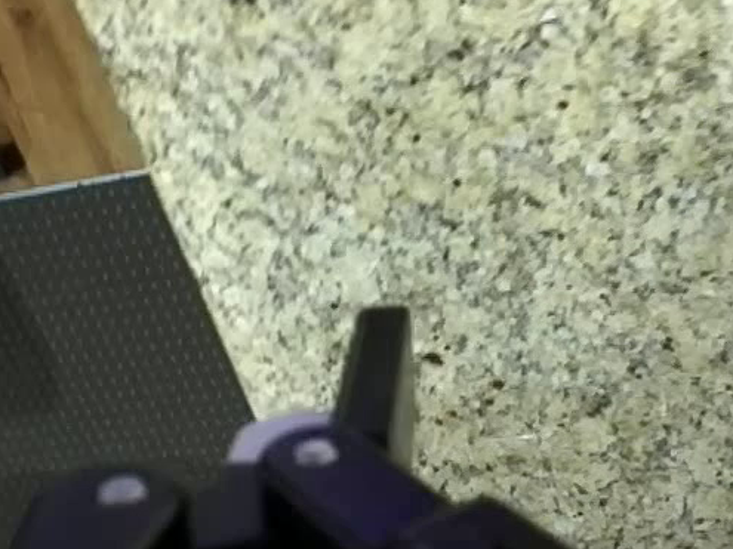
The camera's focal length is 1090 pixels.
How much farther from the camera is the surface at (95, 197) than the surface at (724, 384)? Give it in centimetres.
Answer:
105.8 centimetres
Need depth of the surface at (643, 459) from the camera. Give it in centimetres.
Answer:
64.9 centimetres
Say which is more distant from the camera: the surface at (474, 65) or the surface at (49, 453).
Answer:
The surface at (49, 453)
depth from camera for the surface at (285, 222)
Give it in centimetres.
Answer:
62.8 centimetres
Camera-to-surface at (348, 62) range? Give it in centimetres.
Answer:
56.7 centimetres
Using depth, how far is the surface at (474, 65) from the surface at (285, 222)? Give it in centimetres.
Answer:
14.8 centimetres
